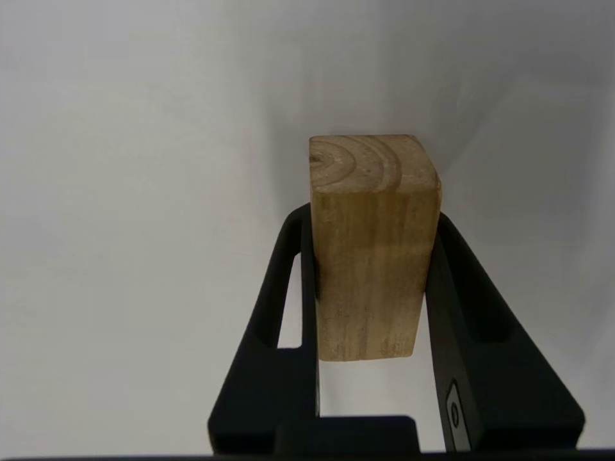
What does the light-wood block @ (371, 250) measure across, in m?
0.028 metres.
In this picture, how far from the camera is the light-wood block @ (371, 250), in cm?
9.8 centimetres.
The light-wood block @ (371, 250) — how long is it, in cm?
6.3 centimetres.
